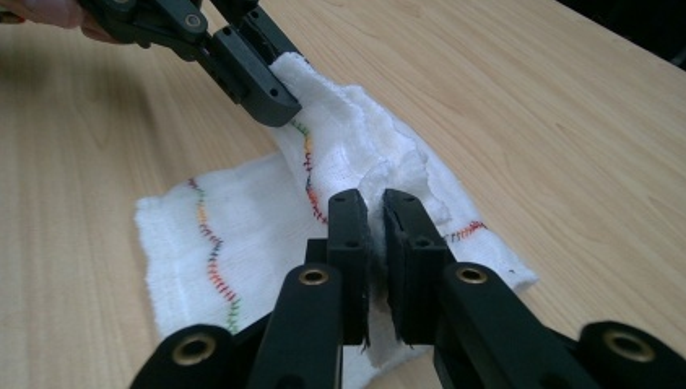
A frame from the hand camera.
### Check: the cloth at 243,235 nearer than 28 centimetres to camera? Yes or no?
Yes

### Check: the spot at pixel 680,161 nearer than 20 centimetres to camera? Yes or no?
No

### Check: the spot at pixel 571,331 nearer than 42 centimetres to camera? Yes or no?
Yes

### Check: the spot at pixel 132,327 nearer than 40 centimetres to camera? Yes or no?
Yes

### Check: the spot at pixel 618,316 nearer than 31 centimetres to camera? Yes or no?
Yes

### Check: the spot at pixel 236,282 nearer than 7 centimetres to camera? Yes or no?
No

